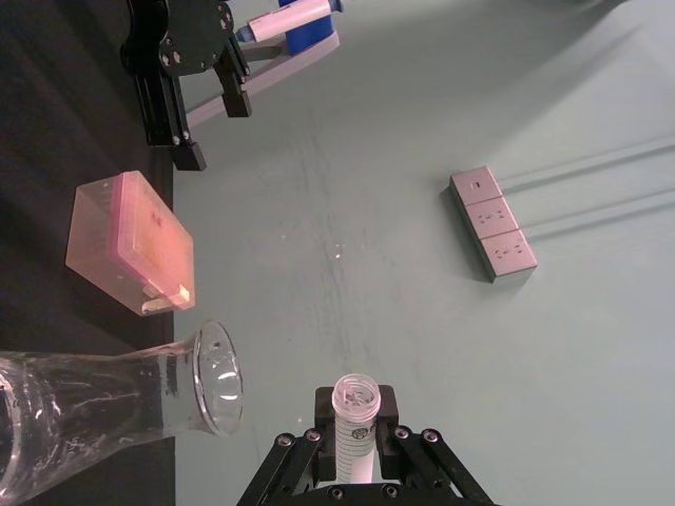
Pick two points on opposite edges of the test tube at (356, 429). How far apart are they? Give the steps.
Real size: about 1.4 cm
Opposite edges: (335, 429), (374, 429)
Apparent size = 374 - 335 = 39 px
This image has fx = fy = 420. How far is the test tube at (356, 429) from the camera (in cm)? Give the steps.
Depth = focal length * real size / apparent size = 420 * 1.4 / 39 = 15.1 cm
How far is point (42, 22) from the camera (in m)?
0.356
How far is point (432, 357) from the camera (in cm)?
76.1
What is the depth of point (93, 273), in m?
0.330
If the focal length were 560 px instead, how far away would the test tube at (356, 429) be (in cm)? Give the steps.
Depth = focal length * real size / apparent size = 560 * 1.4 / 39 = 20.1 cm
